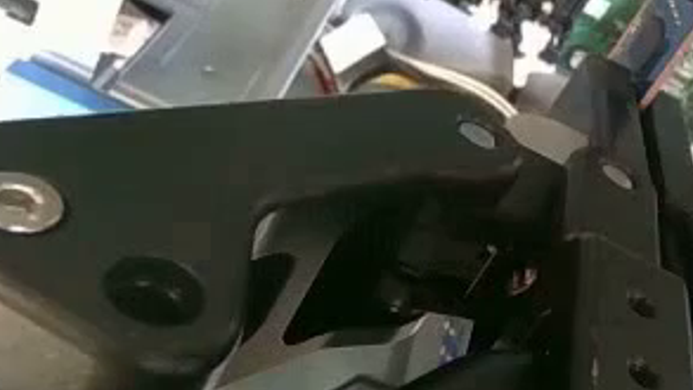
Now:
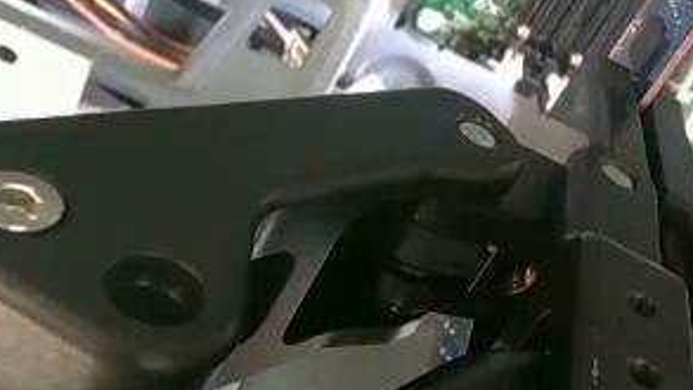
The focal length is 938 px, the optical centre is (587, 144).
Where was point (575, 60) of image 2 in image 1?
[546, 7]
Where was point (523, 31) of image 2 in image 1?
out of view
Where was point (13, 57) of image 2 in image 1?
out of view
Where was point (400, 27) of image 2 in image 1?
out of view
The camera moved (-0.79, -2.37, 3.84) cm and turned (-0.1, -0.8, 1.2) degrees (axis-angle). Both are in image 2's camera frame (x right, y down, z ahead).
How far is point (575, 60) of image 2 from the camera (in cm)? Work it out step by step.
Same point in image 1: (546, 7)
Lens distortion: small
Corrected for the turn = (546, 7) rotated by (0.1, 0.8, -1.2) degrees = (556, 6)
Disparity in y = 6 − 60 = -54 px
Pixels from centre = 6 − 144 = -138 px
Depth = (focal length × move down − pixels from centre × move ahead) / disparity = (938 × (-2.37) − (-138) × 3.84) / (-54) = (-2223.06 − (-529.92)) / (-54) = -1693.14 / (-54) = 31.4 cm
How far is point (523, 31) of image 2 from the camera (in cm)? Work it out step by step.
Same point in image 1: out of view, so can't triangulate
Depth by eye ≈ 30.9 cm
